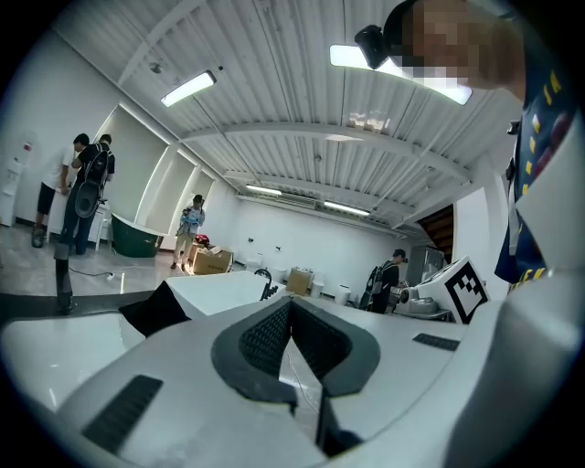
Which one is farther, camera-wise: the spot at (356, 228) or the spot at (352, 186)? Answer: the spot at (356, 228)
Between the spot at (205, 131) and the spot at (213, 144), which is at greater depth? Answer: the spot at (213, 144)
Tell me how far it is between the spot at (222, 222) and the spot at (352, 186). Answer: roughly 455 centimetres
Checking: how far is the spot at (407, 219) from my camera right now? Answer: roughly 306 centimetres
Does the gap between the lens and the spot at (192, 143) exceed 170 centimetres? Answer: yep
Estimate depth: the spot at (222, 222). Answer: roughly 494 centimetres
